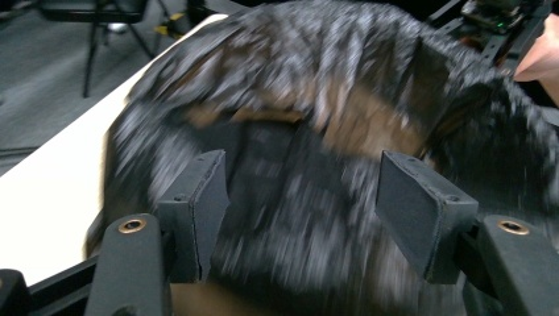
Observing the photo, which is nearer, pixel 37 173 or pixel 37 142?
pixel 37 173

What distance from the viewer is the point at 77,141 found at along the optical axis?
1.591 ft

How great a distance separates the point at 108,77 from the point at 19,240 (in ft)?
4.46

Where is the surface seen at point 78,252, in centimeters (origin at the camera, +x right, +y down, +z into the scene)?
(-27.1, 12.7, 38.2)

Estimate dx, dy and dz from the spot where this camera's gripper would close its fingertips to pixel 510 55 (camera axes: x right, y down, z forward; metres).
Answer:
(0.190, -0.096, 0.132)

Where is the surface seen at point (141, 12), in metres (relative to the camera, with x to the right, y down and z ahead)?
(-0.566, -0.599, 1.166)

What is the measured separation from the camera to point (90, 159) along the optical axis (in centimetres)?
46.6

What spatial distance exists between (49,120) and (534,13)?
1.70 m

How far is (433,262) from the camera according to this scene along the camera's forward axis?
0.240 feet

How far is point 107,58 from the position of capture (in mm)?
1593

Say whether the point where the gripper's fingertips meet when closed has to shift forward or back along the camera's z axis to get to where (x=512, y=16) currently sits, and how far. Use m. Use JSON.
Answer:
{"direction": "forward", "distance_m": 0.132}

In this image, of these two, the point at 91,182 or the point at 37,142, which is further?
the point at 37,142

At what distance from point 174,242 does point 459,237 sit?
0.07 m

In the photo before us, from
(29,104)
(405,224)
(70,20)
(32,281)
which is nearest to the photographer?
(405,224)

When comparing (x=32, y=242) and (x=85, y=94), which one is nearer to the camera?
(x=32, y=242)

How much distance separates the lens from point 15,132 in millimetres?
1293

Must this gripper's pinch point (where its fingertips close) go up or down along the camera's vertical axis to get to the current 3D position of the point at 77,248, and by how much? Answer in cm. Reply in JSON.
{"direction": "down", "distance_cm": 11.5}

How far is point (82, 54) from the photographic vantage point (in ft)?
5.27

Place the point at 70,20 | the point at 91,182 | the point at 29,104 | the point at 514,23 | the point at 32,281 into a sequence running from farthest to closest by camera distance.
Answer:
the point at 29,104 → the point at 70,20 → the point at 91,182 → the point at 32,281 → the point at 514,23

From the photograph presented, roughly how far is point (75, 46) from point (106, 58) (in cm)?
23.2

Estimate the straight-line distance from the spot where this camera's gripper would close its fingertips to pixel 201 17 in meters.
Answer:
1.91

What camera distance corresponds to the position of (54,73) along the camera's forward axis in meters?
1.52

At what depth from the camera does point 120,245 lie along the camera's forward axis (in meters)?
0.06

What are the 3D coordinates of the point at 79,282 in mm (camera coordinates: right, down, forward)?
(-44, 27, 62)

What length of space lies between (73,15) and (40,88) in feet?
1.80

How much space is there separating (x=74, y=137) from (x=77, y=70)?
1.35 metres

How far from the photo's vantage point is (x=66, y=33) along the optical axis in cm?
171.0
